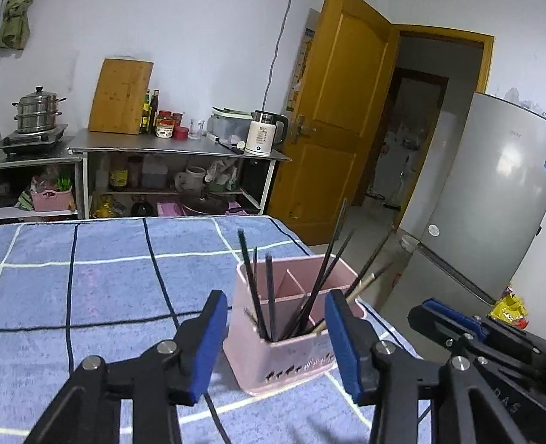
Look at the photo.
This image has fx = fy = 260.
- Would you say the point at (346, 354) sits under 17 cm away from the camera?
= yes
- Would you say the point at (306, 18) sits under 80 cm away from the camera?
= no
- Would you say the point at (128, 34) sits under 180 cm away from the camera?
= yes
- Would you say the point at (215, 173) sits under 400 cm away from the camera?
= yes
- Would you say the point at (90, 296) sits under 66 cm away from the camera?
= yes
